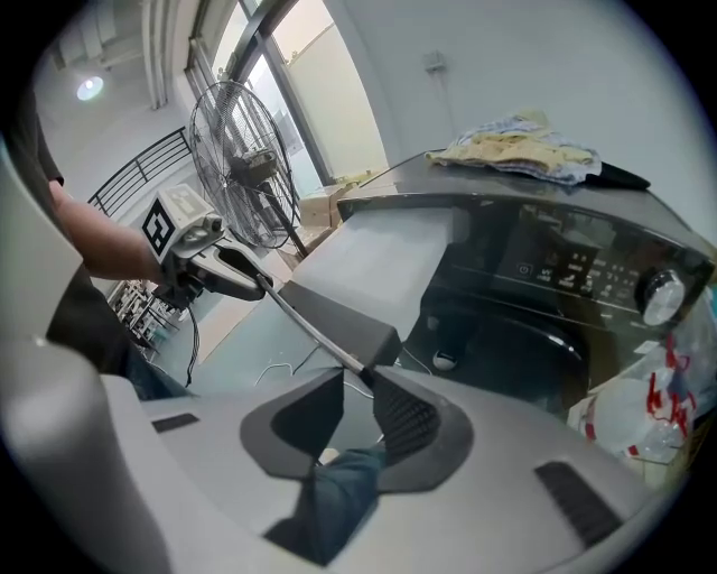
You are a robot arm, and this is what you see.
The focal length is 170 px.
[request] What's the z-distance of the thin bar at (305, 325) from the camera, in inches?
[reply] approximately 5.3 inches
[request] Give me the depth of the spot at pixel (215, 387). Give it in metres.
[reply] approximately 1.054 metres
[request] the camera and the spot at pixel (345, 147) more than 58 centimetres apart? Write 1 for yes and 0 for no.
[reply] 1
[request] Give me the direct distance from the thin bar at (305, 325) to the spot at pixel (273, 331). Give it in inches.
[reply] approximately 56.0 inches
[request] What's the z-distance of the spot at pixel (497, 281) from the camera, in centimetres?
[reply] approximately 17.5 centimetres
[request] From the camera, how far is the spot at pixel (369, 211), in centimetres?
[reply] approximately 26.1 centimetres
